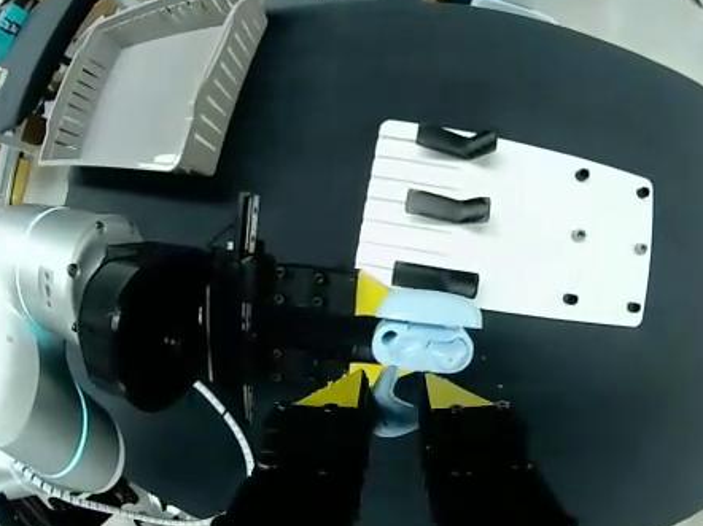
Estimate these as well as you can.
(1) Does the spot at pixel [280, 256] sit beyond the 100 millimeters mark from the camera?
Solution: Yes.
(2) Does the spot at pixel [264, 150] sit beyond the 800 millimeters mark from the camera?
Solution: No.
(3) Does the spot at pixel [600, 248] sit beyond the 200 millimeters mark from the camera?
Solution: Yes.
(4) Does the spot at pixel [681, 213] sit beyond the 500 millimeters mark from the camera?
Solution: No.
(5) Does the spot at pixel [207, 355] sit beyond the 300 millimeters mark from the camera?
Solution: No.
